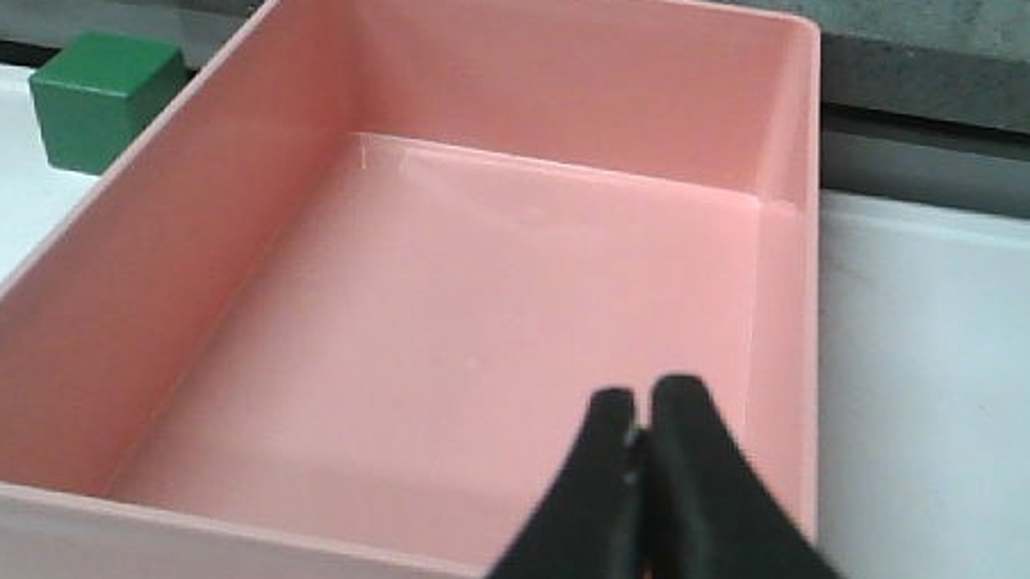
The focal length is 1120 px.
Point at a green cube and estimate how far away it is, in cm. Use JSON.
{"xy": [96, 94], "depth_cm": 51.2}
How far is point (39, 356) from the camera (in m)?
0.343
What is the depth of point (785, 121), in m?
0.534
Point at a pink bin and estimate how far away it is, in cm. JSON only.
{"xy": [270, 402], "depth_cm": 42.9}
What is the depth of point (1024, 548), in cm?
42.0
